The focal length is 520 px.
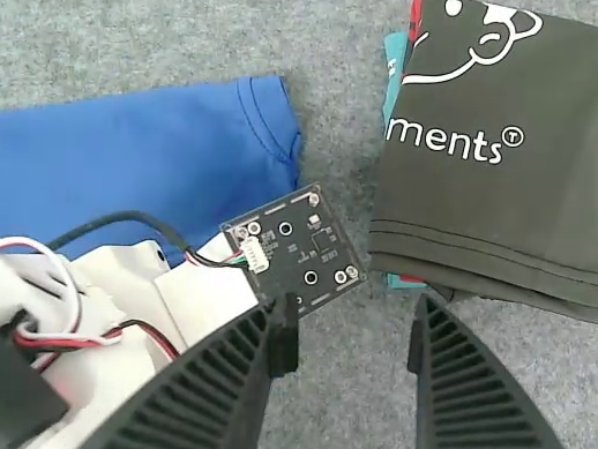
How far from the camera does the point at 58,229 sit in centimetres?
31.0

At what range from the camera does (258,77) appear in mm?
321

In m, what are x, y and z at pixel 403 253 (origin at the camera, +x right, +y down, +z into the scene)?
(0.056, 0.015, 0.273)

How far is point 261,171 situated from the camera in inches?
12.12

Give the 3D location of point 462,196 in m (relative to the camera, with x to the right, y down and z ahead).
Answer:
(0.089, -0.015, 0.279)

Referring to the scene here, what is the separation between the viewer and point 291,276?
0.170 metres

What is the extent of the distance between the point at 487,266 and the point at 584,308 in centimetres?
5.3

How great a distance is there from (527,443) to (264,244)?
10.5 centimetres

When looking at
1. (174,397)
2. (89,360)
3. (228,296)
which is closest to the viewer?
(174,397)

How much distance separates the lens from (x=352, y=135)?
1.118 feet

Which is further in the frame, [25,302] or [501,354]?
[501,354]

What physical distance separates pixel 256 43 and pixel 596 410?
321 mm

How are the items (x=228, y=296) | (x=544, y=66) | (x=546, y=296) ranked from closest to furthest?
1. (x=228, y=296)
2. (x=546, y=296)
3. (x=544, y=66)

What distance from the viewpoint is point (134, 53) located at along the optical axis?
34.3 centimetres

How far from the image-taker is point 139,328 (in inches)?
6.86

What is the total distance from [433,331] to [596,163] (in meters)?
0.216

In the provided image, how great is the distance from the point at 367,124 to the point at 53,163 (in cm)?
19.3

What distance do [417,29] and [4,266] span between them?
0.250 metres

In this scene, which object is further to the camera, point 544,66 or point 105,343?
point 544,66

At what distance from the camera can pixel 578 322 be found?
326 millimetres

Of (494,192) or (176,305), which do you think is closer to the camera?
(176,305)

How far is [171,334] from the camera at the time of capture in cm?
18.9

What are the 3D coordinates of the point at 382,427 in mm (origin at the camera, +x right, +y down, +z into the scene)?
(50, 120, 306)
